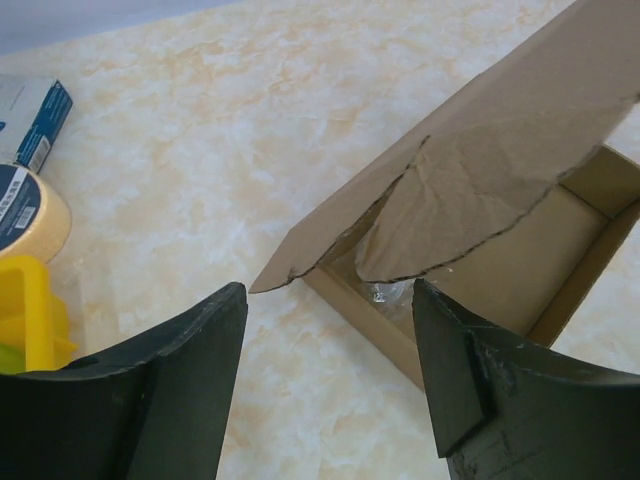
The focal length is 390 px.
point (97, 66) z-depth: 45.5 centimetres
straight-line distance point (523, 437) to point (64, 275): 37.3 centimetres
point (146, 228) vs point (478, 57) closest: point (146, 228)
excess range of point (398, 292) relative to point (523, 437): 26.7 centimetres
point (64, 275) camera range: 33.4 centimetres
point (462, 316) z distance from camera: 10.5 centimetres
